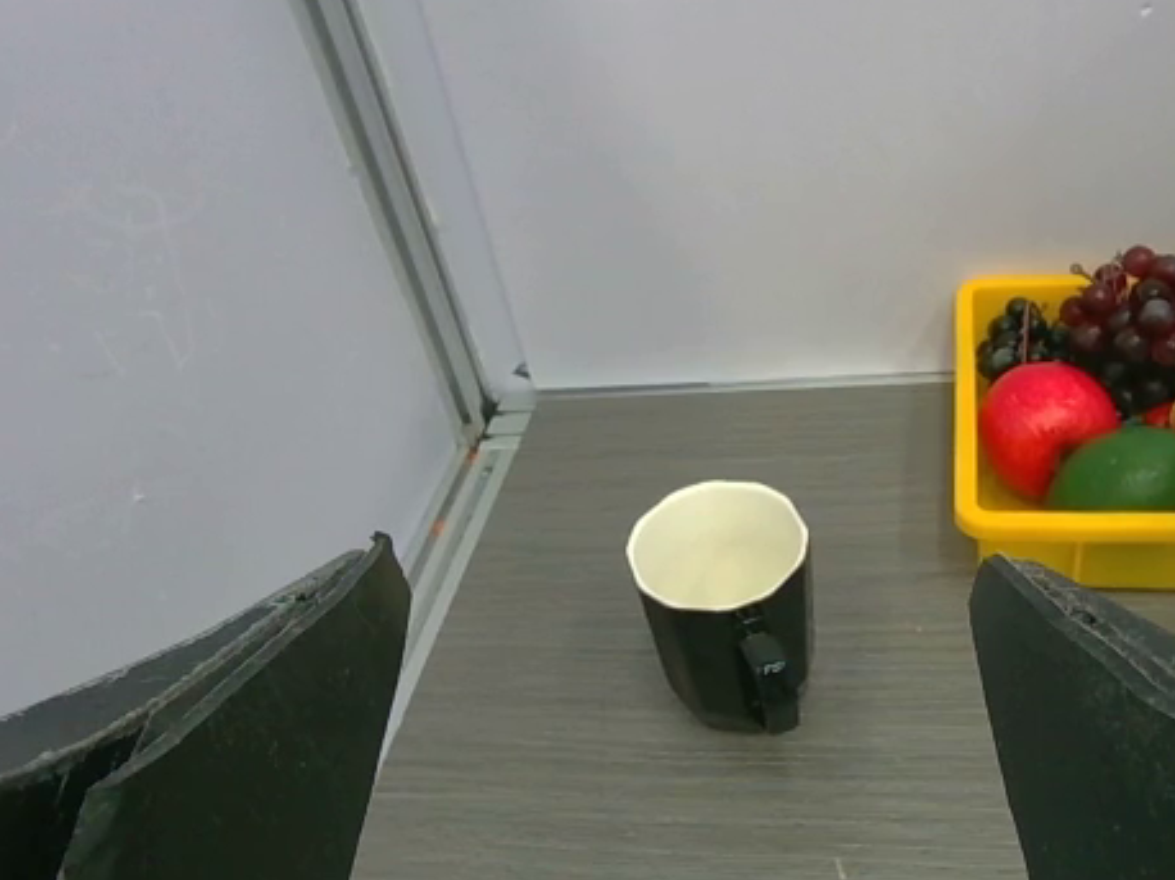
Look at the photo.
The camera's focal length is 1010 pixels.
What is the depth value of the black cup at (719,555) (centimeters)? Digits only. 50.0
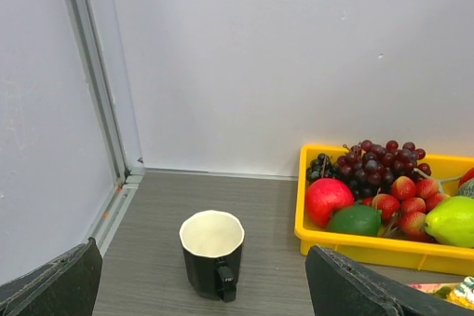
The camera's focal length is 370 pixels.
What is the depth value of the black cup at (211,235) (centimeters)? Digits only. 50.5
